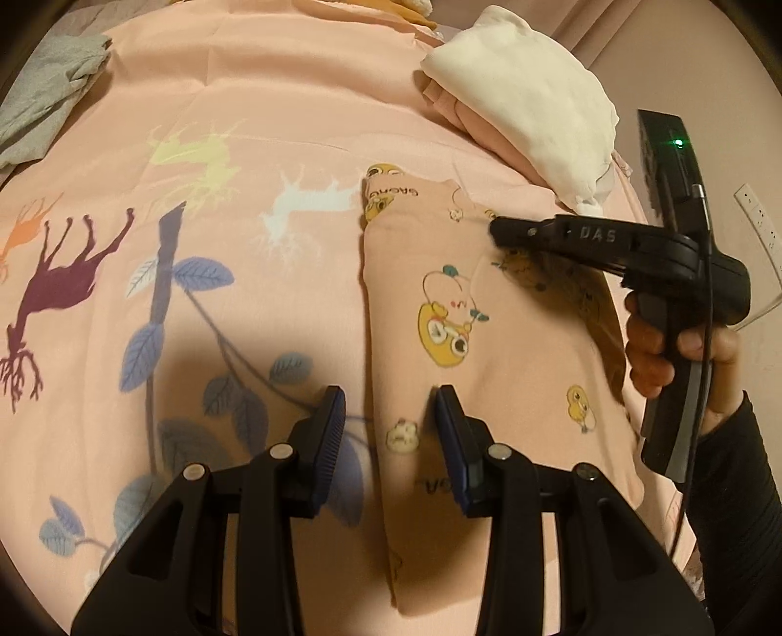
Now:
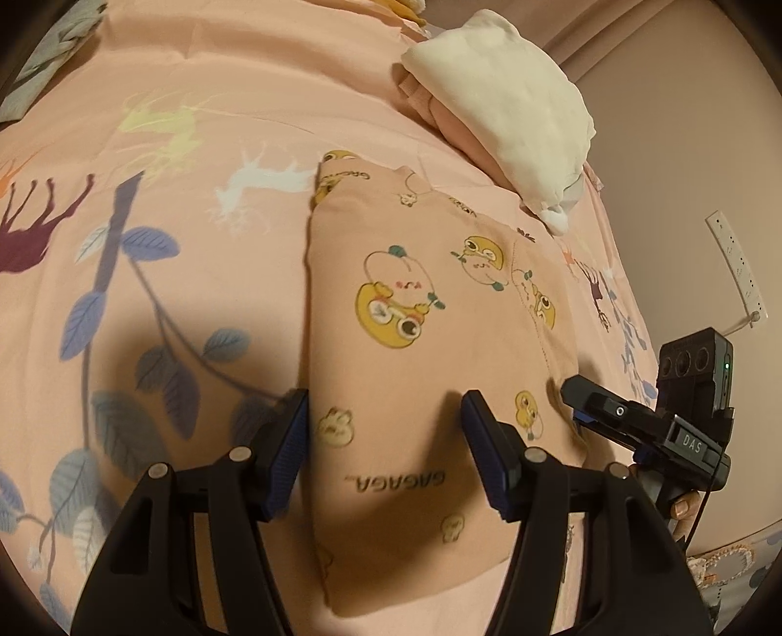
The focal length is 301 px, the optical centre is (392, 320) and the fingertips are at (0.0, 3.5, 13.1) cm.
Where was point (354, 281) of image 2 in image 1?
[415, 300]
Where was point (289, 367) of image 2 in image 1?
[353, 386]
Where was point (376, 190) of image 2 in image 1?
[426, 206]
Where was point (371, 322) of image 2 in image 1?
[430, 342]
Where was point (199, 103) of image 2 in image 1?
[228, 130]
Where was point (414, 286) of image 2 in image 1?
[464, 305]
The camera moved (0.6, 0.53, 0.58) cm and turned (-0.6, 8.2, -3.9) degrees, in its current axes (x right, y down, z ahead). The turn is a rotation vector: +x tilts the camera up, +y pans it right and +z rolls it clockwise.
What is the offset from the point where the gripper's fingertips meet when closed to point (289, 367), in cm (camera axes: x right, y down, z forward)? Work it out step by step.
Match in image 1: (353, 386)
Lens distortion: too large to triangulate
Depth by eye ≈ 11.4 cm
Right of the camera ≈ -4.1 cm
Down from the camera ≈ 1.9 cm
Offset = (right, down, depth) − fingertips = (-4.1, 1.9, 11.4) − (0.0, 3.5, 13.1) = (-4.1, -1.6, -1.7) cm
If I closed now, would that point be between the fingertips? no
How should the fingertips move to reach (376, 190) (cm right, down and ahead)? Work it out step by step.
Match in image 1: (426, 206)
Lens distortion: too large to triangulate
Depth by eye ≈ 16.2 cm
Right of the camera ≈ -0.9 cm
Down from the camera ≈ -7.5 cm
Offset = (right, down, depth) − fingertips = (-0.9, -7.5, 16.2) − (0.0, 3.5, 13.1) = (-0.9, -11.0, 3.1) cm
If I closed now, would that point be between the fingertips? no
